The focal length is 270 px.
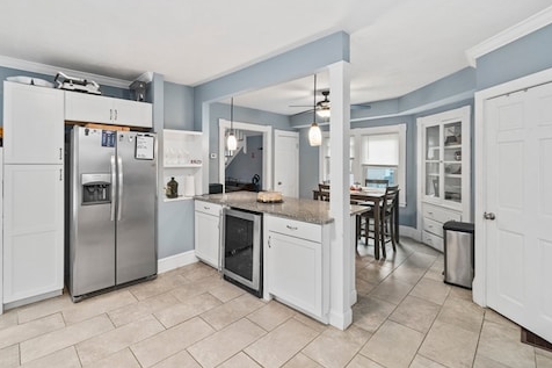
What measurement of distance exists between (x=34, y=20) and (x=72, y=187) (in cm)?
152

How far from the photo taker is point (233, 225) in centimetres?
315

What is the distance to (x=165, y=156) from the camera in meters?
3.54

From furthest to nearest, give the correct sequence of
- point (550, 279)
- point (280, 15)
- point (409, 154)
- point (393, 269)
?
point (409, 154) > point (393, 269) > point (550, 279) > point (280, 15)

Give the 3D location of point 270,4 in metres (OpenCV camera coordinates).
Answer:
(-0.05, -1.28, 1.85)

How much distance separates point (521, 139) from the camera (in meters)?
2.49

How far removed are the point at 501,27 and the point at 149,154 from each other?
11.6ft

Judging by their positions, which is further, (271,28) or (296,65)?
(296,65)

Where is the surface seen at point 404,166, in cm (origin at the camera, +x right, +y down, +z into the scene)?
(233, -36, 535)

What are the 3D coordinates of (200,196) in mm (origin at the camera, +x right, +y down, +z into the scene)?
(-1070, 161, 3713)

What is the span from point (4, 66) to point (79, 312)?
105 inches

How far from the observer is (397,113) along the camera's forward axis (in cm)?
505

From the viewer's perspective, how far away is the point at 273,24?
2.15m

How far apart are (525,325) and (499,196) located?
106 cm

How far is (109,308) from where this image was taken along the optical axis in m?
2.59

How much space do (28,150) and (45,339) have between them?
169 cm

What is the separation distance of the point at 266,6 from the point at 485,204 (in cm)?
270

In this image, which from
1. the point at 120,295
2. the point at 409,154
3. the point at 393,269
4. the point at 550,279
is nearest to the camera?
the point at 550,279

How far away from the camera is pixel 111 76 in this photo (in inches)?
128

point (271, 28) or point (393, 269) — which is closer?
point (271, 28)

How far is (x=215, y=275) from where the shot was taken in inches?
134

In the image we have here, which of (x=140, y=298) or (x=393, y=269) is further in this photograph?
(x=393, y=269)

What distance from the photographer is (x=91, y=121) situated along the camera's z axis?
276cm
